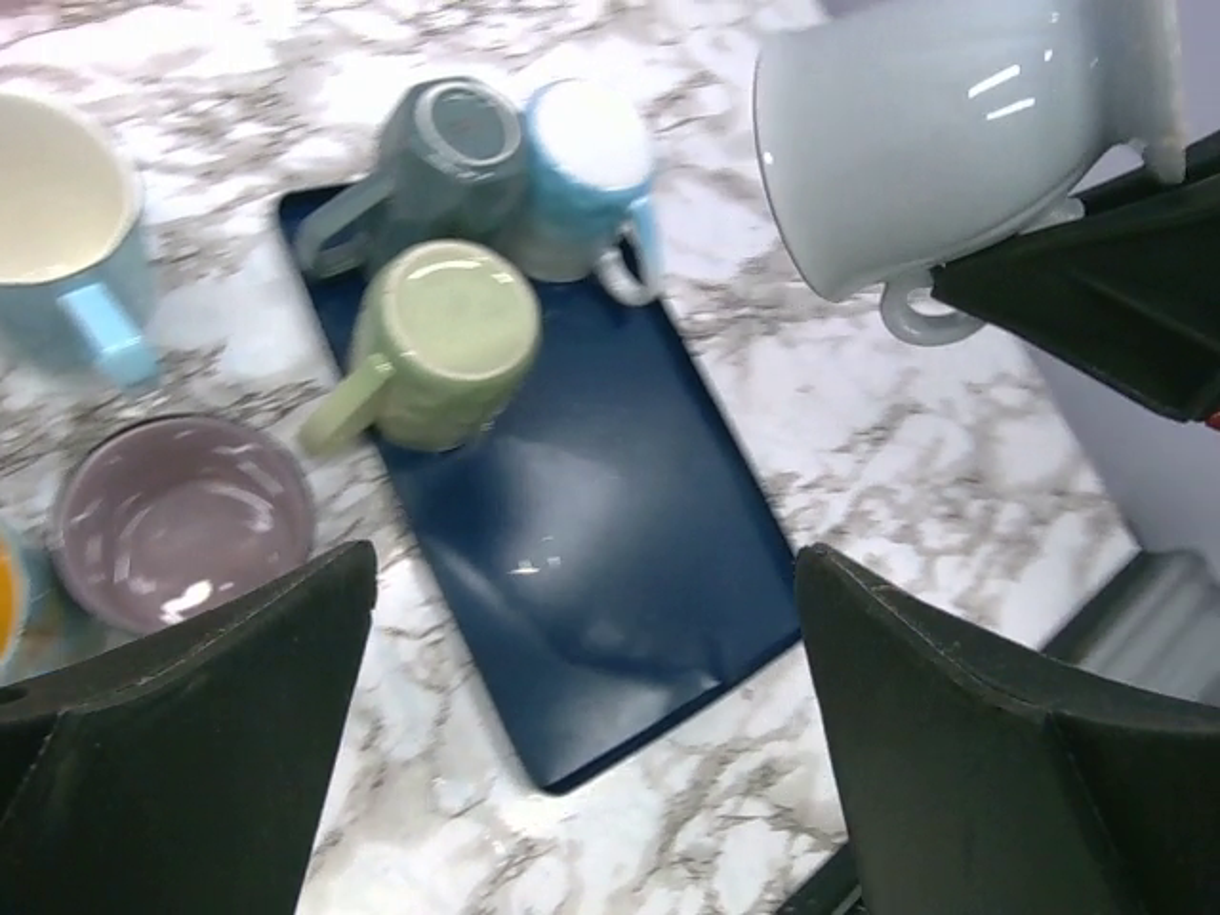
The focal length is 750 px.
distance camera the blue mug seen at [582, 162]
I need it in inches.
Approximately 15.9 in.
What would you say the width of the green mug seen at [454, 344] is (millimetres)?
Somewhere near 79 mm.
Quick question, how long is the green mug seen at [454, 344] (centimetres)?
around 11.4 cm
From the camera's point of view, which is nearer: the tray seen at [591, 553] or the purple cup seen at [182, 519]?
The purple cup is closer.
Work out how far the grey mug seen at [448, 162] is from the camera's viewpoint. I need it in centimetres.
Looks like 34.4 cm.
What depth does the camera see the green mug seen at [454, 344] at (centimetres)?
Around 34.4 cm.
